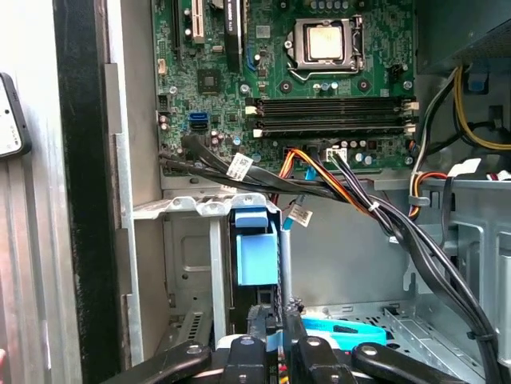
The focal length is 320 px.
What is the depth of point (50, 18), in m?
0.14
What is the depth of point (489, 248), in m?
0.22
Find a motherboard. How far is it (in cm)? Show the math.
Position in the image: (263, 78)
Opposite edges: (156, 86), (413, 86)
Span in the image = 413 - 156 = 257 px
True span ~ 24.2 cm
Distance from the camera = focal length * true span / span in the image = 320 * 24.2 / 257 = 30.1 cm
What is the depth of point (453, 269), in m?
0.22
